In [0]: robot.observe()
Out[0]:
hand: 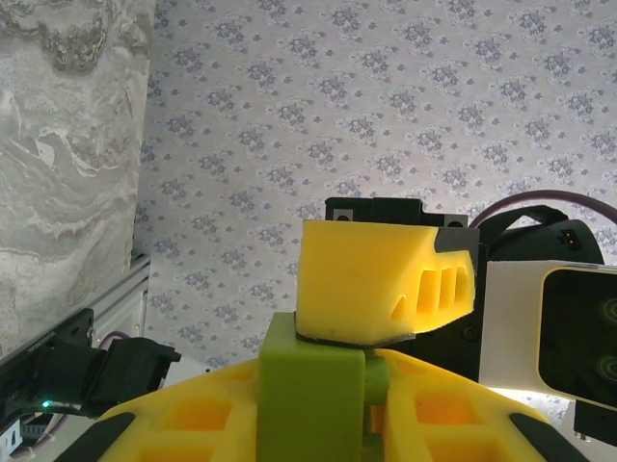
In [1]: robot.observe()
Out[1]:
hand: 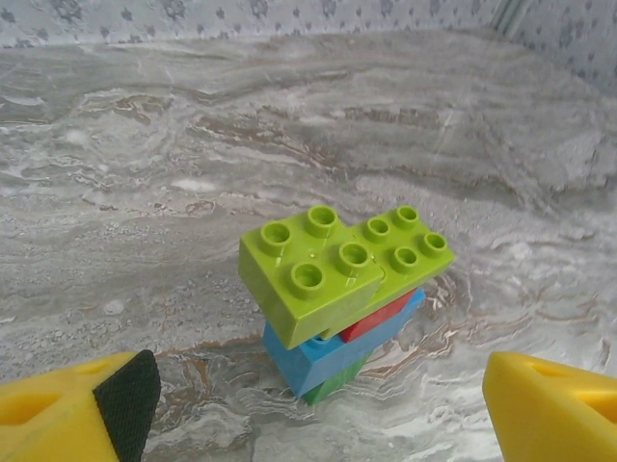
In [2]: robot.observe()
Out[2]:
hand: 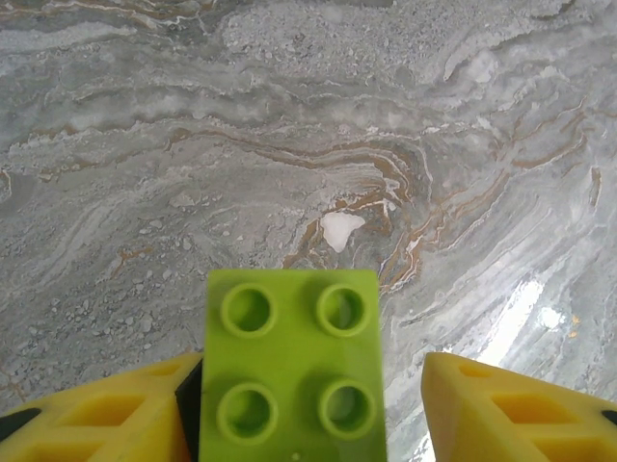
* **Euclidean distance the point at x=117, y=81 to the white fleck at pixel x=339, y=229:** 5.3 in
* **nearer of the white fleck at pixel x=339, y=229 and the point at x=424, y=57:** the white fleck at pixel x=339, y=229
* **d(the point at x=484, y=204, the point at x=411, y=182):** 1.6 in
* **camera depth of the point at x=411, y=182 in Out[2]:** 7.7 in
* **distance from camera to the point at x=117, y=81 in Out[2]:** 7.4 in
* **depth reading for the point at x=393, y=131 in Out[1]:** 15.9 in
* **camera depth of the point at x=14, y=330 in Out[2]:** 6.1 in
